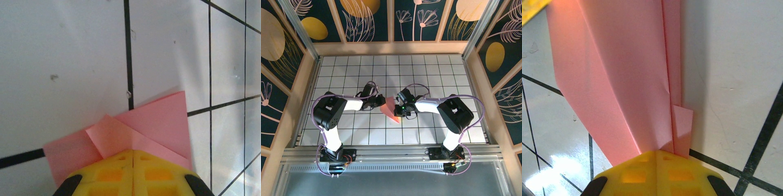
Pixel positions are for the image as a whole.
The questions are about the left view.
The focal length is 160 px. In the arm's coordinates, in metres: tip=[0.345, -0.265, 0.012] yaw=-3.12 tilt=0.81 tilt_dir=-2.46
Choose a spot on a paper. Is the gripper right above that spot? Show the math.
Paper: pixel (159, 122)
Where the gripper would land: (129, 156)
Gap right in the picture ≈ 0.024 m
Gap up in the picture ≈ 0.017 m
Picture right, in the arm's axes = (cos(yaw), sin(yaw)) = (cos(-3.12), sin(-3.12)) = (-1.000, -0.022)
Picture up, in the arm's axes = (-sin(yaw), cos(yaw)) = (0.022, -1.000)
Move = gap right × picture right + gap up × picture up = 0.024 × (-1.000, -0.022) + 0.017 × (0.022, -1.000) = (-0.024, -0.018) m
Target = tip + move = (0.345, -0.265) + (-0.024, -0.018) = (0.321, -0.283) m
Length of the move = √((-0.024)² + (-0.018)²) = 0.030 m
Lined up (within 0.02 m)? 0.030 ≥ 0.02, so no
